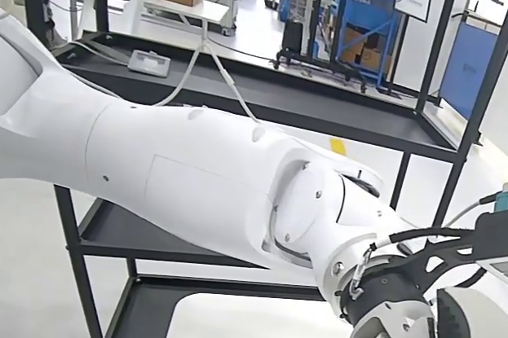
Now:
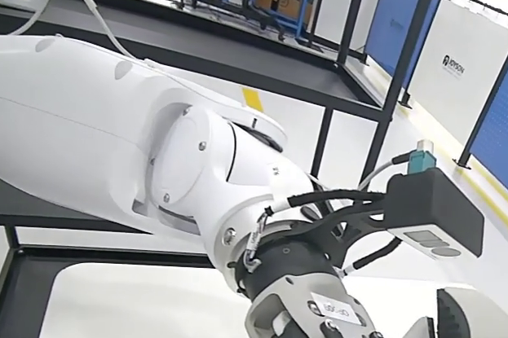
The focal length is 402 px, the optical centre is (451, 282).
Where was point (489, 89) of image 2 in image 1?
out of view
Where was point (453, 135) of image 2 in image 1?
out of view
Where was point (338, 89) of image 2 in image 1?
[417, 134]
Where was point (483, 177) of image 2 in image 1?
out of view
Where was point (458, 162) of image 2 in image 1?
out of view
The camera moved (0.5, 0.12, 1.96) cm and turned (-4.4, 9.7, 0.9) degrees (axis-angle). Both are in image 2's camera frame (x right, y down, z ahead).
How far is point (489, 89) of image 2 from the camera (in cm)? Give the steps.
Same point in image 1: out of view, so can't triangulate
Depth ~ 204.4 cm
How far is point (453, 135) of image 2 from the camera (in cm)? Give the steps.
Same point in image 1: out of view, so can't triangulate
Depth ~ 220.8 cm
